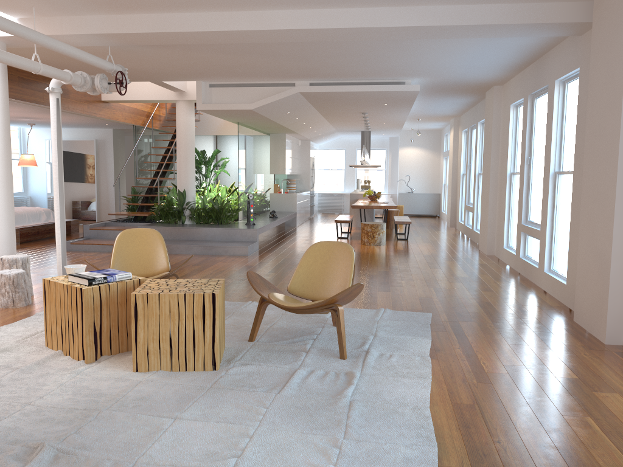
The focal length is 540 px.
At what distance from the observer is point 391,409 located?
295 cm

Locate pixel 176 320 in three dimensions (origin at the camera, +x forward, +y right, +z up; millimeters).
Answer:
(3450, -862, -558)

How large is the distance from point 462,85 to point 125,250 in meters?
5.90

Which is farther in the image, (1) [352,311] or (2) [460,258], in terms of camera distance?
(2) [460,258]

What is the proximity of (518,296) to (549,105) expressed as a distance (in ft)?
7.19

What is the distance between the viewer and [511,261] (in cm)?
768

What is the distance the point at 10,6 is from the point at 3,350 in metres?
3.21

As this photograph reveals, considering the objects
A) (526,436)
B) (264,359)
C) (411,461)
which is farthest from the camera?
(264,359)

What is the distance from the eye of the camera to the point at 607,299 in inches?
163

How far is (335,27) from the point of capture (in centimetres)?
497

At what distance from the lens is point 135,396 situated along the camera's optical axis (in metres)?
3.10

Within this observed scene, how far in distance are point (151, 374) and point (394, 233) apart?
9.01m

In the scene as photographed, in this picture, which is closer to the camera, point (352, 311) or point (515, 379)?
point (515, 379)

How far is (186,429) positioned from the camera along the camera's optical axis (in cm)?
270

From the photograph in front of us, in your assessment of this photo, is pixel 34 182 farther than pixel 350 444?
Yes

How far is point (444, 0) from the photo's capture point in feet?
15.4

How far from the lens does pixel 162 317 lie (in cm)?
344

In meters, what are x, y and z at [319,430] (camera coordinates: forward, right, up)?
(2.68, 0.04, -0.98)

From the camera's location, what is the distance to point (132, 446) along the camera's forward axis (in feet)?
8.29

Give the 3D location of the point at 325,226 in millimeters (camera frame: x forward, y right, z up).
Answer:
(13439, 356, 174)

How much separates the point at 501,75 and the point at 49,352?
668 centimetres

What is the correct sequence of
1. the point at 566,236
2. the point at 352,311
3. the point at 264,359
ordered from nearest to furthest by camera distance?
the point at 264,359
the point at 352,311
the point at 566,236

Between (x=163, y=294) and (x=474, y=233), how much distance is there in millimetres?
8362
